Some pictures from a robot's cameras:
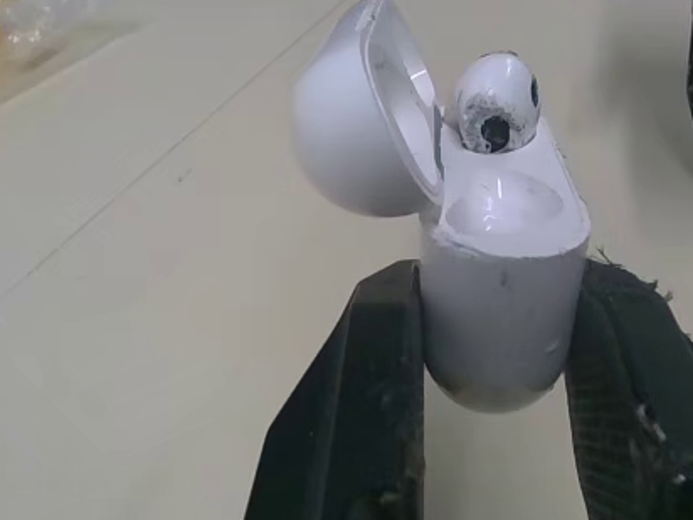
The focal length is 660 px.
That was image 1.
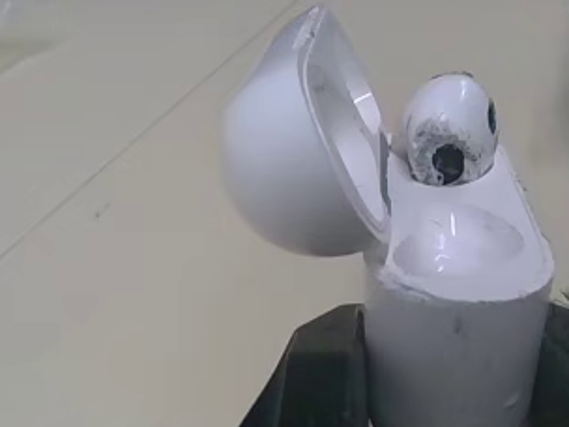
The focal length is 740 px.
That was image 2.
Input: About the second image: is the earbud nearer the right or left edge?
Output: right
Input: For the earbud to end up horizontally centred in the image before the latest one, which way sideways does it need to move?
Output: left
